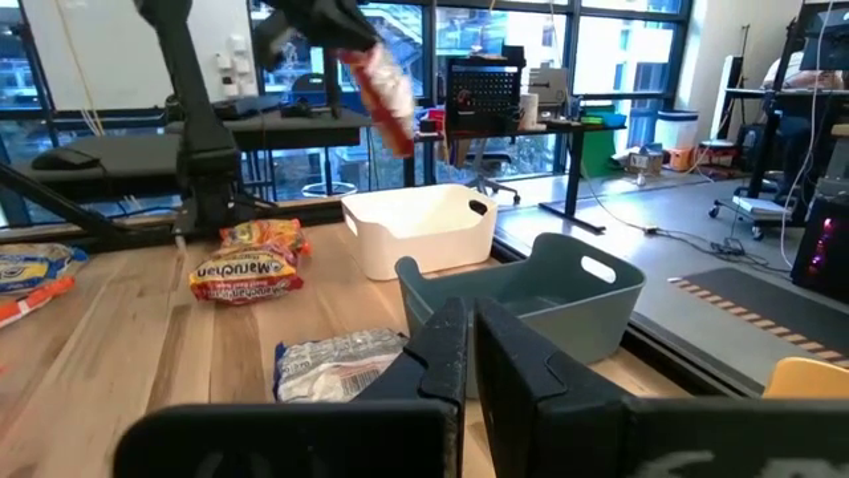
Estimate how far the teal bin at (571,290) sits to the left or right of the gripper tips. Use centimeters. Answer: Maybe 13.6 cm right.
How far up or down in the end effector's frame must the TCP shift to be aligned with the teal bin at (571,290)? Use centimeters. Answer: Shift 15.7 cm down.
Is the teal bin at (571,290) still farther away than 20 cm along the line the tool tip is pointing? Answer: yes
